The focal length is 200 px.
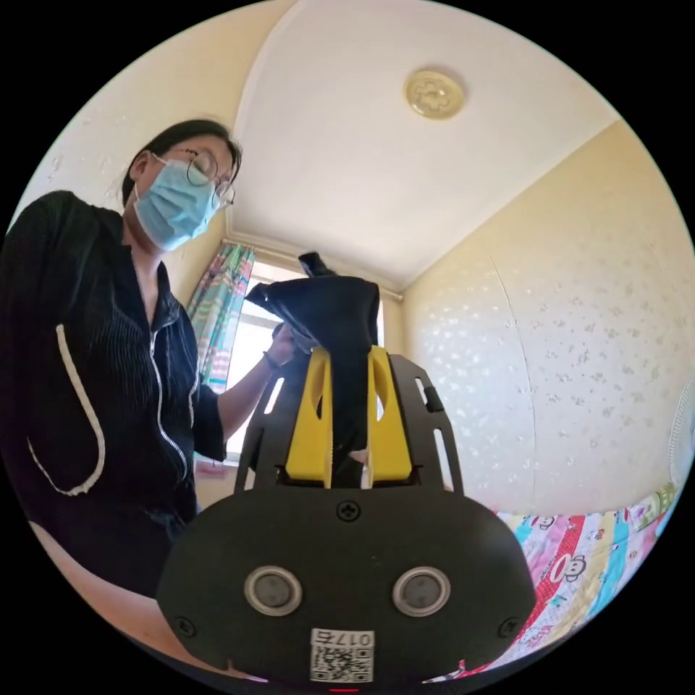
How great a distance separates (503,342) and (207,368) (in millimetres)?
2268

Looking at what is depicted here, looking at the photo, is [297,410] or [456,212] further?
[456,212]

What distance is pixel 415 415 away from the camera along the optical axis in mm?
77

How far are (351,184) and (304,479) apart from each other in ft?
6.422

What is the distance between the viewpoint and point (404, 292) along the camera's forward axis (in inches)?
95.76

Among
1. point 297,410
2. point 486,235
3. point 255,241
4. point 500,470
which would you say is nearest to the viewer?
point 297,410

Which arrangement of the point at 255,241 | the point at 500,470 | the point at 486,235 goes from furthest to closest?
1. the point at 255,241
2. the point at 486,235
3. the point at 500,470

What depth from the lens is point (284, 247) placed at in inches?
84.73

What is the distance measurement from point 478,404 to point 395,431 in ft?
5.097

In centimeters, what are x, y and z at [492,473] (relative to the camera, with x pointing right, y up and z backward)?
(96.3, -78.5, -100.7)

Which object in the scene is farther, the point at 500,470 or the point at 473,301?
the point at 473,301

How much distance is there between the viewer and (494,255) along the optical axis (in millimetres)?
1281

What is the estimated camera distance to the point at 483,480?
3.439 feet

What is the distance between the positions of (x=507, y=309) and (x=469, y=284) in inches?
18.12

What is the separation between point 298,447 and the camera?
6.7 cm

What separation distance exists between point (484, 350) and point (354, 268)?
173.7 centimetres

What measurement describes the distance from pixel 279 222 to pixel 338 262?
82.7cm

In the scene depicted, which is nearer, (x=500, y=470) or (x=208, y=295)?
(x=500, y=470)

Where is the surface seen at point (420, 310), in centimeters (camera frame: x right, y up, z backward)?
(79.1, 49.8, -208.8)

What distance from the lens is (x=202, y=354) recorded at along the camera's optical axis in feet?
4.607

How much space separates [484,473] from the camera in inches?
41.84

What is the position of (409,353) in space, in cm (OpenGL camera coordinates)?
(66.4, 2.6, -214.3)

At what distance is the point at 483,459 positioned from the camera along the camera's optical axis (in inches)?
43.68
